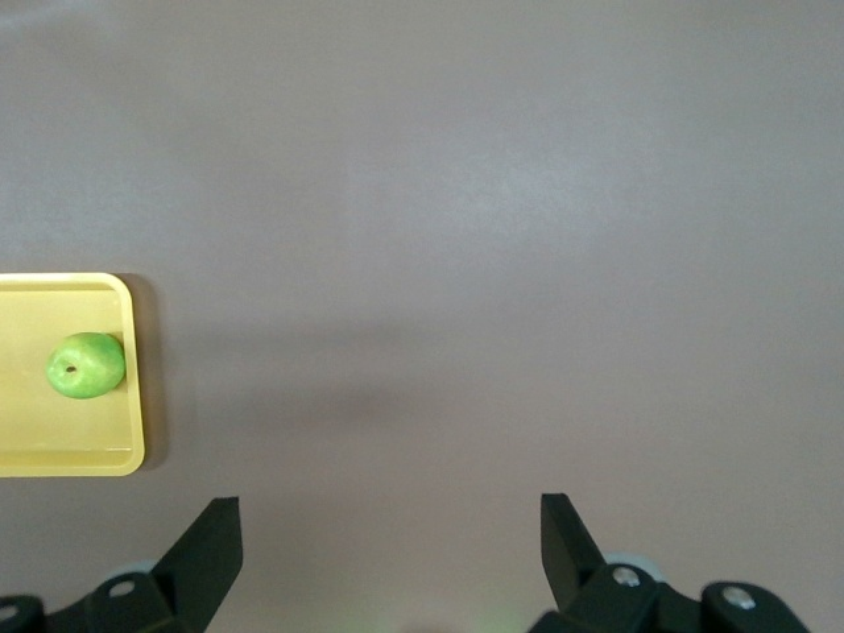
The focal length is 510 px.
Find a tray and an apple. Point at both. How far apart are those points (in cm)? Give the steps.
Tray: pixel (66, 455), depth ≈ 67.8 cm
Apple: pixel (87, 365), depth ≈ 59.4 cm
Offset in the image plane ≈ 15.4 cm
Depth offset = 67.8 - 59.4 = 8.4 cm
Total distance = sqrt(offset in the image plane^2 + depth offset^2) = sqrt(15.4^2 + 8.4^2) = 17.5 cm
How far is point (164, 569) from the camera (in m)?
0.115
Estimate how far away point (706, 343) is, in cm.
64.9
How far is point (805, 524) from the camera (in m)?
0.677
